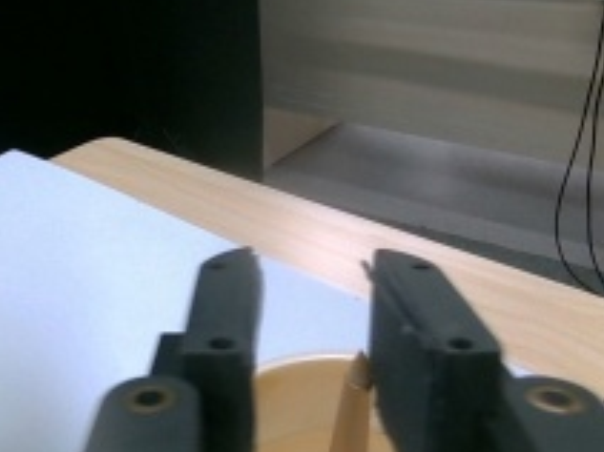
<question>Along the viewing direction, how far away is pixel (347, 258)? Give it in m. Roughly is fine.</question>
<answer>0.42</answer>
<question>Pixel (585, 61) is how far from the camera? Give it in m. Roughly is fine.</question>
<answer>1.28</answer>
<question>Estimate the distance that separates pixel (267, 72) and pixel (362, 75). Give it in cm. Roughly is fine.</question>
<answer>31</answer>
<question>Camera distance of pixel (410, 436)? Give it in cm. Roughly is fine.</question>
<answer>8</answer>
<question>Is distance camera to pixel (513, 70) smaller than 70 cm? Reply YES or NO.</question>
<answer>NO</answer>
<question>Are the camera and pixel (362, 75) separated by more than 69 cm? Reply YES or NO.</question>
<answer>YES</answer>
